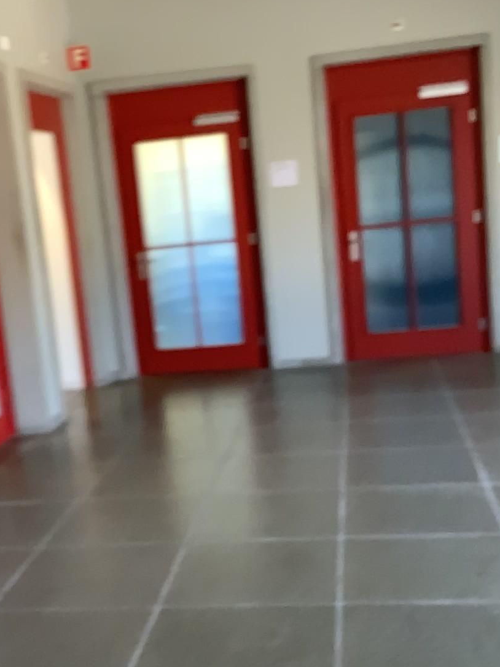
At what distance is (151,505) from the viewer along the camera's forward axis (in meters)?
4.94

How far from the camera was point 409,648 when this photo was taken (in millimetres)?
3245

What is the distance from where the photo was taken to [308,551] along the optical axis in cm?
415

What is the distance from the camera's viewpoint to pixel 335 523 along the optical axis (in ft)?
14.6

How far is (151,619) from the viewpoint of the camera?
3589 mm
